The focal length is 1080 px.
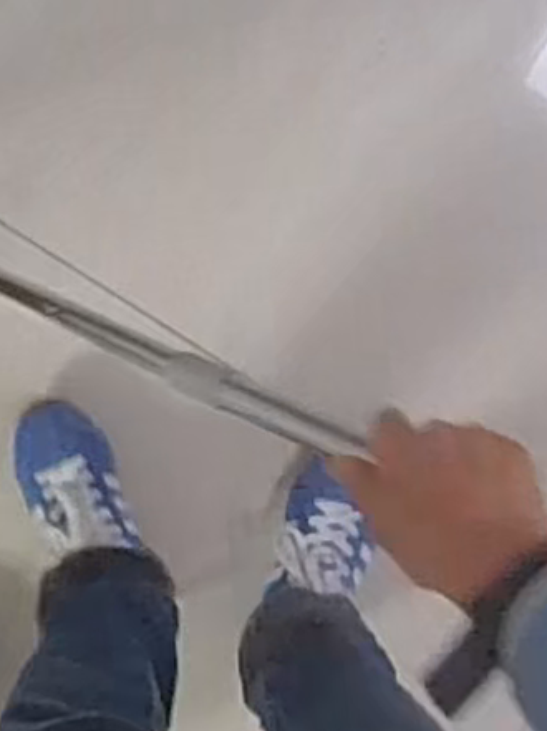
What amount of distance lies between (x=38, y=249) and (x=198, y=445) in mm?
244

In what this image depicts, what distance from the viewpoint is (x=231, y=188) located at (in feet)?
3.23

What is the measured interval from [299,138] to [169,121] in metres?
0.12

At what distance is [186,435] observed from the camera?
1.07 m

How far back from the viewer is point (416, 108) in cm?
95.6

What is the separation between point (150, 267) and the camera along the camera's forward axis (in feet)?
3.28

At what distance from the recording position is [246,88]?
0.96 meters

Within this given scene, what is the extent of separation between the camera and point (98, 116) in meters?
0.97

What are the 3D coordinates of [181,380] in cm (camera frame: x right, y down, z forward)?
(-5.5, 0.7, 65.3)

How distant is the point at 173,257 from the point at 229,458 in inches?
8.05

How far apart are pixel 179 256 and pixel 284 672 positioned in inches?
14.31

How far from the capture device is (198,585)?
1.06m

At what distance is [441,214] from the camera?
3.274 feet

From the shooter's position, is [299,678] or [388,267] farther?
[388,267]

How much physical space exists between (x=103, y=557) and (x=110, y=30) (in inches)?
18.42

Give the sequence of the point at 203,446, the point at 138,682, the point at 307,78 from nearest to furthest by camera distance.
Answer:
1. the point at 138,682
2. the point at 307,78
3. the point at 203,446

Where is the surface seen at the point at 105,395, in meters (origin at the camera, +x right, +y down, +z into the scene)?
(-0.162, 0.026, 1.054)

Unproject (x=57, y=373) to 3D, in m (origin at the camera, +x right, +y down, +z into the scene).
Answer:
(-0.206, 0.005, 1.041)

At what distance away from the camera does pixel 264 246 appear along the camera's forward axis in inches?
38.85

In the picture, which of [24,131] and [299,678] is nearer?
[299,678]

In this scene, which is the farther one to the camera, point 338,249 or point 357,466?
point 338,249

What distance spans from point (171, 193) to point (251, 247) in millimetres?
90

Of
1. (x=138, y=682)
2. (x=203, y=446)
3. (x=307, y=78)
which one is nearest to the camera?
(x=138, y=682)
